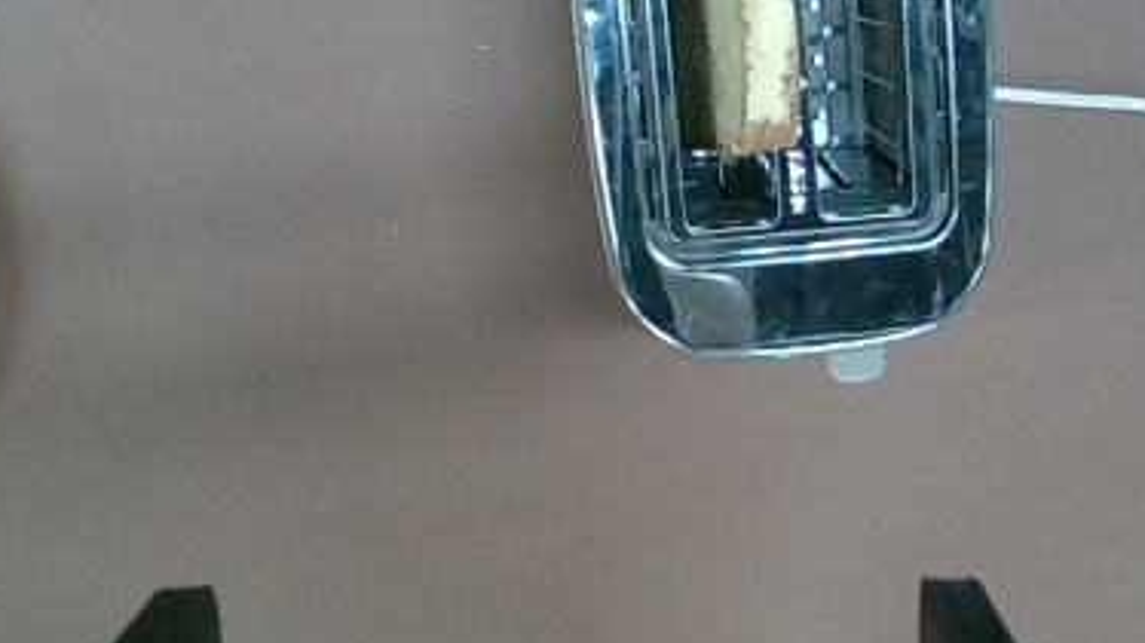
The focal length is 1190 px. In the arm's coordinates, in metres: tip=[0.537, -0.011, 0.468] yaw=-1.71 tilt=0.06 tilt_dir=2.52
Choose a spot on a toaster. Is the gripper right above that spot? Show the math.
Toaster: at (779, 13)
Spot straight below the gripper: (634, 200)
Gap right in the image ≈ 0.050 m
Gap up in the image ≈ 0.073 m
Image right, in the arm's axes = (cos(yaw), sin(yaw)) = (cos(-1.71), sin(-1.71)) = (-0.139, -0.990)
Image up, in the arm's axes = (-sin(yaw), cos(yaw)) = (0.990, -0.139)
Move = gap right × image right + gap up × image up = 0.050 × (-0.139, -0.990) + 0.073 × (0.990, -0.139) = (0.065, -0.060) m
New position = tip + move = (0.537, -0.011) + (0.065, -0.060) = (0.602, -0.071) m
Length of the move = √(0.065² + (-0.060)²) = 0.088 m
Lined up (within 0.02 m)? 0.088 ≥ 0.02, so no
